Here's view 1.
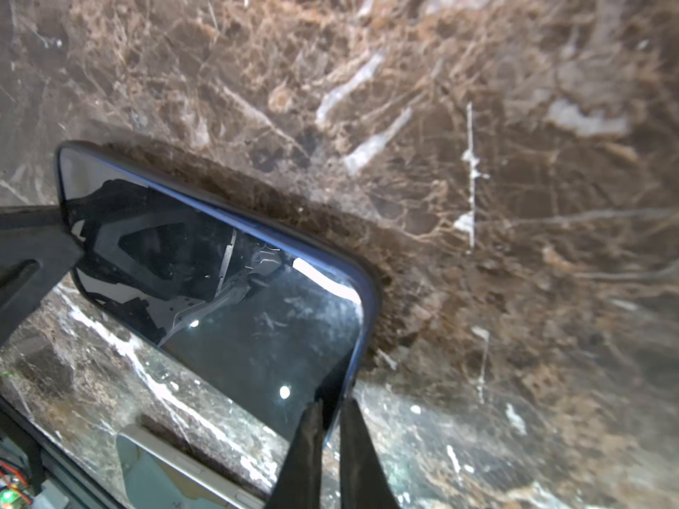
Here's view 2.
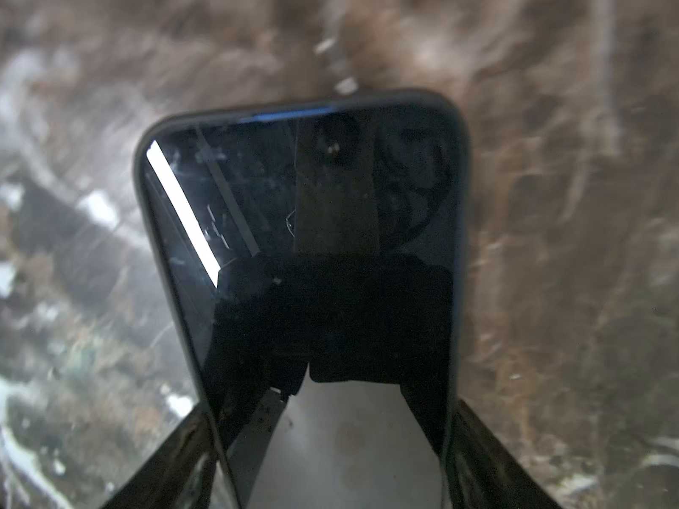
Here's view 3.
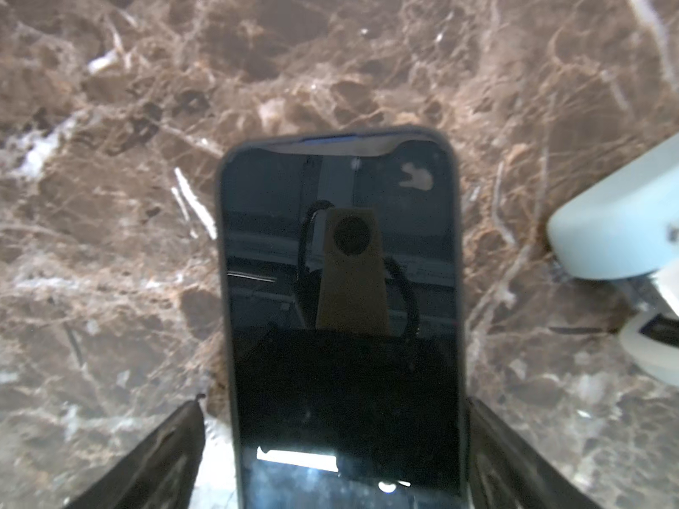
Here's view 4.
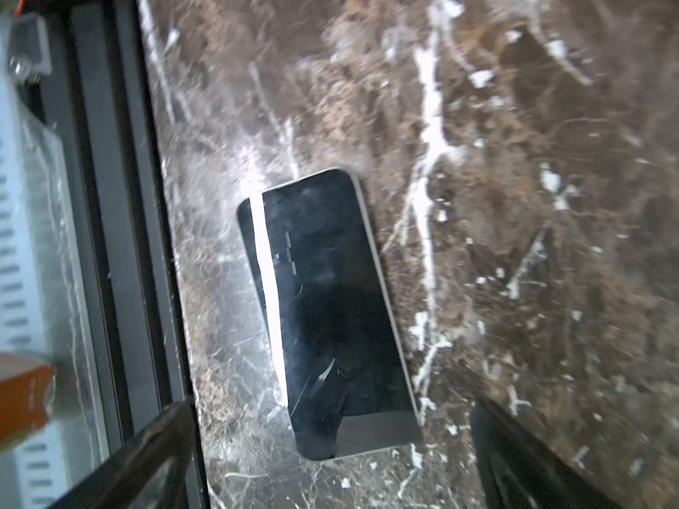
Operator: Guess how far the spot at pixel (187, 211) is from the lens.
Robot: 0.170 m
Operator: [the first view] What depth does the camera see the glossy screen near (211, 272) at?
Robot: 0.102 m
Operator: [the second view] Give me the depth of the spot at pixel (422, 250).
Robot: 0.080 m
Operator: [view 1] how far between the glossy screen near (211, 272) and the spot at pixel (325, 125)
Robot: 0.062 m
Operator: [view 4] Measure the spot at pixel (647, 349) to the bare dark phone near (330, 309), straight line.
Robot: 0.165 m
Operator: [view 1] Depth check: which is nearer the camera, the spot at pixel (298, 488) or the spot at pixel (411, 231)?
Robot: the spot at pixel (298, 488)
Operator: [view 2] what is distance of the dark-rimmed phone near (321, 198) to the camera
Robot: 0.075 m
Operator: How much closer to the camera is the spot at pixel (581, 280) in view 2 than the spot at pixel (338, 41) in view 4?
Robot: 0.075 m
